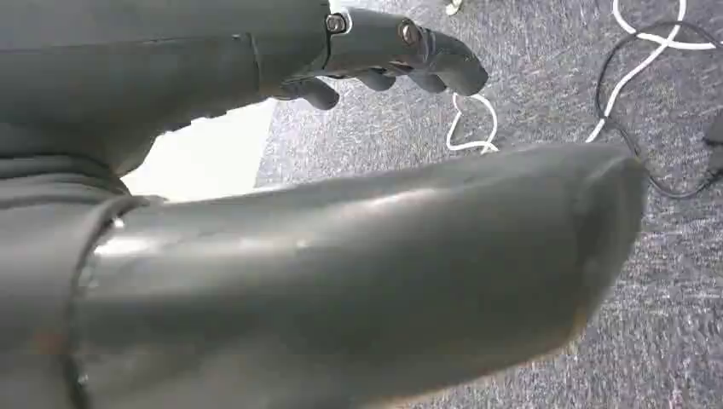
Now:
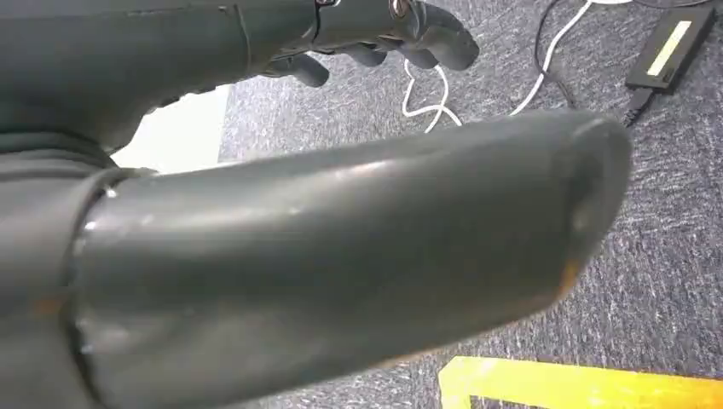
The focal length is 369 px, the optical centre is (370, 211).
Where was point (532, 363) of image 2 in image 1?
out of view
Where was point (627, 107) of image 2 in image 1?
[705, 165]
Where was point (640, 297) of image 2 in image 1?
[712, 389]
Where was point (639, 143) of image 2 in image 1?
[717, 207]
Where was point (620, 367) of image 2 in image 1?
out of view
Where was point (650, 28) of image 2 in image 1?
out of view
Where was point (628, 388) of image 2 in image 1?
out of view
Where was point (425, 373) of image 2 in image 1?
out of view
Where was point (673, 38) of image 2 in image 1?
out of view
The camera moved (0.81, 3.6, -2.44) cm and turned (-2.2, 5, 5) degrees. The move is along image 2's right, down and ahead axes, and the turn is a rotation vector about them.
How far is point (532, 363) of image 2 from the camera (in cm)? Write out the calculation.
Match in image 1: out of view, so can't triangulate
Depth ≈ 49.9 cm
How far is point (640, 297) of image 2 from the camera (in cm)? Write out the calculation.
Match in image 1: (712, 389)
Lens distortion: small
With the camera's turn undone = (712, 389) rotated by (2.2, -5, -5) degrees = (664, 334)
Disparity in y = 334 − 297 = 37 px
Pixels from centre = 334 − 211 = 123 px
Depth = (focal length × move down − pixels from centre × move ahead) / disparity = (369 × 3.6 − 123 × (-2.44)) / 37 = (1328.4 − (-300.12)) / 37 = 1628.52 / 37 = 44.0 cm
